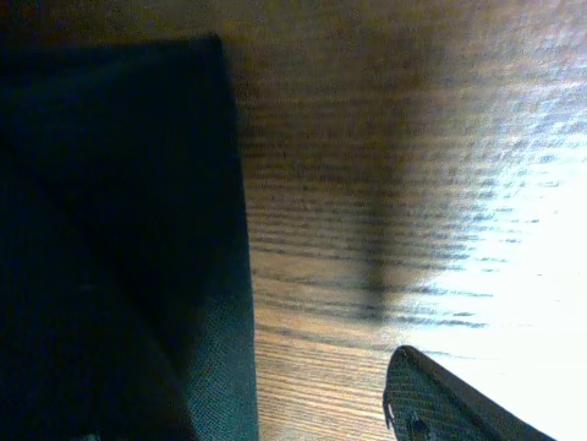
the depth at point column 157, row 211? No need to be exact. Spell it out.
Answer: One hundred seven millimetres
I want to know how far point column 4, row 303 is from the camera. No need to be exact. Spell it out.
Answer: Eighty-two millimetres
Farther one, point column 586, row 36 or point column 520, row 265?
Answer: Point column 520, row 265
Work out how far point column 92, row 268 is from the camera's viewpoint. No need to be exact. Spell it out.
Answer: One hundred millimetres
what is distance of point column 332, row 148 to the camera
No need to be exact. Spell it out.
Answer: Ninety-three millimetres
Could you tell me how far apart point column 361, row 81 and point column 157, row 211 really are? No need to be exact. Spell it out.
Answer: Sixty-three millimetres
please estimate depth for point column 361, row 81
No need to be exact. Spell it out.
Answer: Eighty-six millimetres
